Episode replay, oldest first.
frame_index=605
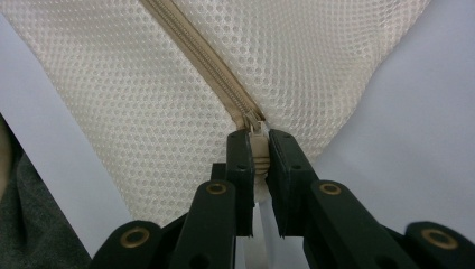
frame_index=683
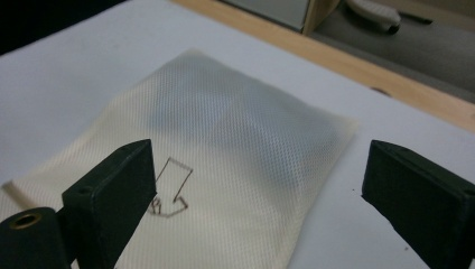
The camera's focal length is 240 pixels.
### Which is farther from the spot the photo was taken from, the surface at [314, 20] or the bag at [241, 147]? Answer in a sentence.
Measured from the camera, the farther of the surface at [314, 20] and the bag at [241, 147] is the surface at [314, 20].

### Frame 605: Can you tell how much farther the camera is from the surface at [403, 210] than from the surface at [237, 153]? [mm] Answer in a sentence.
The surface at [403, 210] is more remote from the camera than the surface at [237, 153] by 47 mm.

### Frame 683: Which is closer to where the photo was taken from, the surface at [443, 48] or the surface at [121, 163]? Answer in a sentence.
Of the two, the surface at [443, 48] and the surface at [121, 163], the one nearest the camera is the surface at [121, 163].

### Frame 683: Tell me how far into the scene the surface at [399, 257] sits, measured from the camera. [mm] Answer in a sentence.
The surface at [399, 257] has a depth from the camera of 244 mm.

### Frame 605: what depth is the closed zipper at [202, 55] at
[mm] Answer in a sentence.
The camera is separated from the closed zipper at [202, 55] by 103 mm.

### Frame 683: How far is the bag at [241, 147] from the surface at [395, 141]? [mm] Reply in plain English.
Straight-line distance, the bag at [241, 147] to the surface at [395, 141]: 216 mm.

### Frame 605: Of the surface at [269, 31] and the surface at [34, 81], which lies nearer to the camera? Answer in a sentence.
Measured from the camera, the closer of the surface at [269, 31] and the surface at [34, 81] is the surface at [269, 31].

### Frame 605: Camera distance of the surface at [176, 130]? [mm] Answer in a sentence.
In camera coordinates, the surface at [176, 130] has a depth of 107 mm.

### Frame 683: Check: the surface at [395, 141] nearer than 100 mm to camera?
No

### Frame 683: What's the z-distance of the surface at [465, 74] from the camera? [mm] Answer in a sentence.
The estimated depth of the surface at [465, 74] from the camera is 1374 mm.

